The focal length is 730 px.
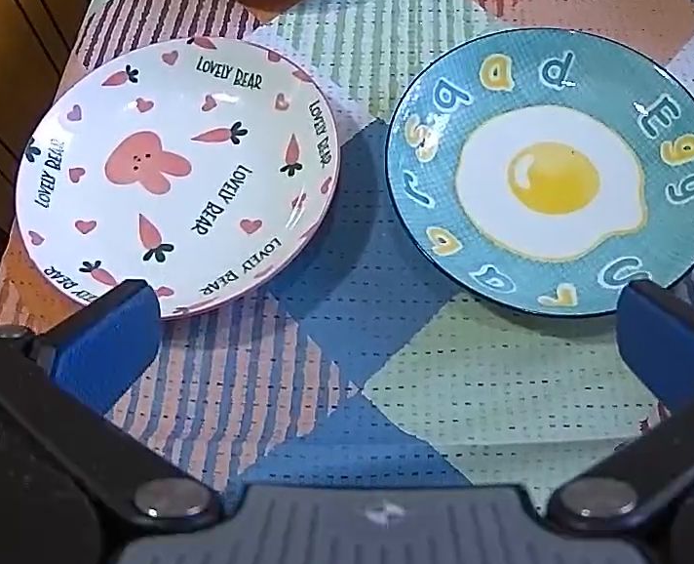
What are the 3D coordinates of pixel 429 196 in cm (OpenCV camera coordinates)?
(4.7, -4.8, 41.1)

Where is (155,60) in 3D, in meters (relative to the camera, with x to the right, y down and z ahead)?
(-0.130, -0.144, 0.459)

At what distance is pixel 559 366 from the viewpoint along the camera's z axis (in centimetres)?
37.4

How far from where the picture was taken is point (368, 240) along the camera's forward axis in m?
0.419

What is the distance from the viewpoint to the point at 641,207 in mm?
403

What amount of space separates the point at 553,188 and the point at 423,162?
0.078 m

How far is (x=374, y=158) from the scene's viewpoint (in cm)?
44.3

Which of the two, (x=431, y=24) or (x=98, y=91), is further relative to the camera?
(x=431, y=24)

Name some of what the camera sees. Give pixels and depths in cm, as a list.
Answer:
- pink rabbit plate (176, 174): 44.0 cm
- teal fried-egg plate (556, 171): 41.7 cm

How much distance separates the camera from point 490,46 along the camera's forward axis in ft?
1.445

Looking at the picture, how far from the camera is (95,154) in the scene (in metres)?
0.448

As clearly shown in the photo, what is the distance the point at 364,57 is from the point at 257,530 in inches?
17.85

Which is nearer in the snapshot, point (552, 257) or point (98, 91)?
point (552, 257)

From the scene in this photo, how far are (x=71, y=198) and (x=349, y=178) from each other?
6.90 inches

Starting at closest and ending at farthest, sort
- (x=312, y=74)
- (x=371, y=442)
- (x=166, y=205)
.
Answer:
(x=371, y=442) → (x=166, y=205) → (x=312, y=74)

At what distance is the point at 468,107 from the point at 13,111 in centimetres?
50.9

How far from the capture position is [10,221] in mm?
695

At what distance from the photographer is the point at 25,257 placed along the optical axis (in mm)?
430
